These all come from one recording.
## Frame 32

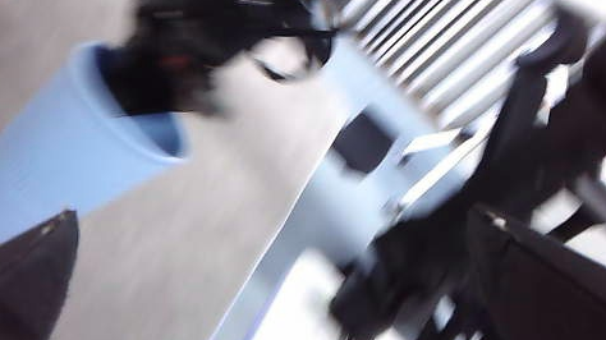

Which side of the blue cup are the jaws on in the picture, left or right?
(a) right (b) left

(a)

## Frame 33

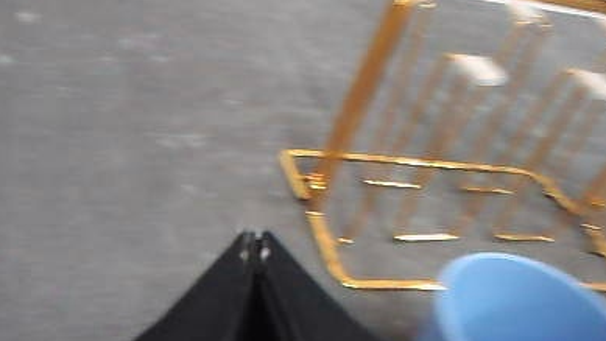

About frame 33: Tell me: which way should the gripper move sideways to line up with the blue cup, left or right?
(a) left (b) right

(b)

